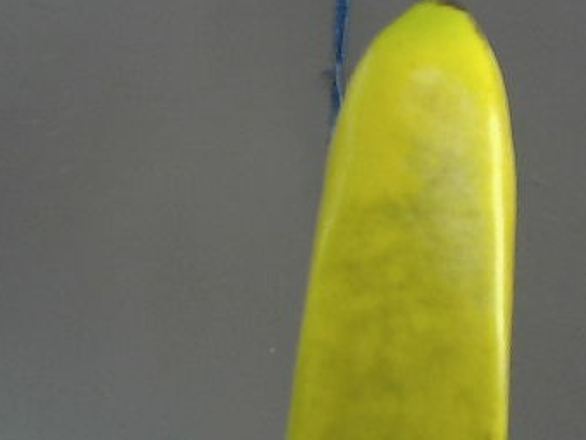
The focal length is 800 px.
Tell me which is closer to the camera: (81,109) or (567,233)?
(567,233)

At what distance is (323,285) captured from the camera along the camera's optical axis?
0.426 ft

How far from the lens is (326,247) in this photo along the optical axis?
0.432 ft

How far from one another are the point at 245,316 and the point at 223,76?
0.459ft

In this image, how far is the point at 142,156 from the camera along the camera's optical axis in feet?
1.603

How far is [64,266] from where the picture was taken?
20.32 inches

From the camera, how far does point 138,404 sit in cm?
49.8

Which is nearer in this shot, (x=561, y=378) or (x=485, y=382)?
(x=485, y=382)

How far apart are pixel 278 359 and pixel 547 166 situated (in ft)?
0.602

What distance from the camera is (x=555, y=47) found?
0.388 m

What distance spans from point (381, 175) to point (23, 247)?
1.452 ft

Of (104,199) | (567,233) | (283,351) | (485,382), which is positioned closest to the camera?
(485,382)

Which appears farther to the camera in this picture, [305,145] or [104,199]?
[104,199]

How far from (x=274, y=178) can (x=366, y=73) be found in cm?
31.3

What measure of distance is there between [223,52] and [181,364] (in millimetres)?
187

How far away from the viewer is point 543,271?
0.398 meters

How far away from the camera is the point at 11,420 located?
21.23 inches

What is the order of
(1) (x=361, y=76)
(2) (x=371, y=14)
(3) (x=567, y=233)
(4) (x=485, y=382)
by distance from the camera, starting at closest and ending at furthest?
1. (4) (x=485, y=382)
2. (1) (x=361, y=76)
3. (3) (x=567, y=233)
4. (2) (x=371, y=14)

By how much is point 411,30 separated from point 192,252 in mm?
349

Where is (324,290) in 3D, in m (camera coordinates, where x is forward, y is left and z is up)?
(0.129, -0.005, -0.011)

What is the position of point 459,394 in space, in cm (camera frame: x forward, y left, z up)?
(11.9, -2.4, -2.6)

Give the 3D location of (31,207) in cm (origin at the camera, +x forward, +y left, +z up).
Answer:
(52.4, 17.0, 0.8)

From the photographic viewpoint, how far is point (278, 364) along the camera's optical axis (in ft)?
1.508
